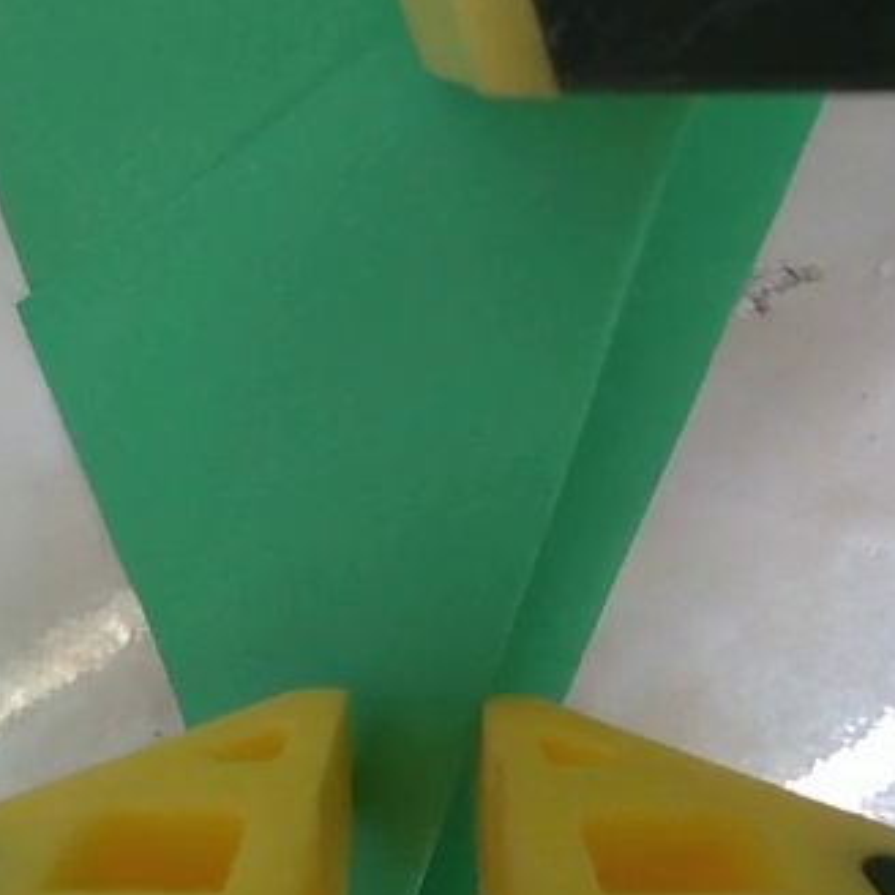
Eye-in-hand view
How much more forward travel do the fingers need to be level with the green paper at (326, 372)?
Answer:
Approx. 2.6 cm
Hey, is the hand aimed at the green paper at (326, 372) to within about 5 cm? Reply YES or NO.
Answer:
YES
